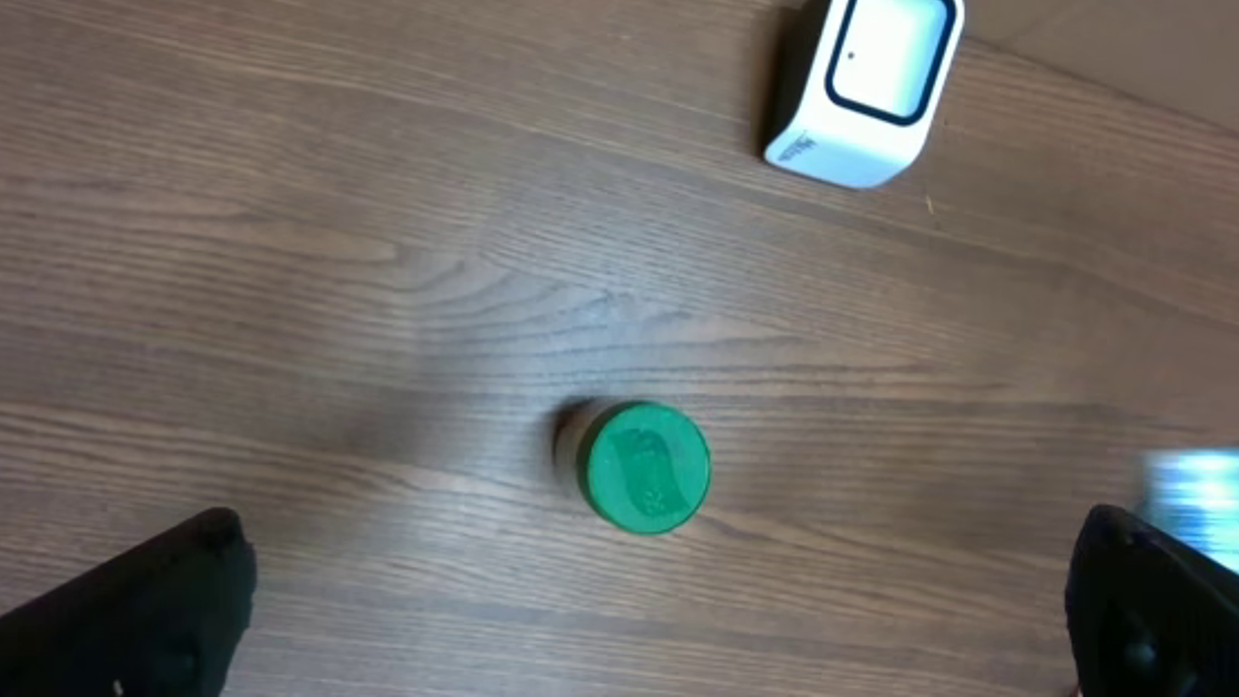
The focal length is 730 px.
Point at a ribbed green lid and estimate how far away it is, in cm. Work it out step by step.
Location: (644, 454)
Endpoints: (579, 468), (711, 468)
Size in the image = 711 - 579 = 132 px
Actual size ≈ 6.8 cm
Distance = focal length × actual size / size in the image = 730 × 6.8 / 132 = 37.6 cm
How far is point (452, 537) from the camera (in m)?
0.419
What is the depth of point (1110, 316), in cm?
56.7
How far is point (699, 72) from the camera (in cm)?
49.4
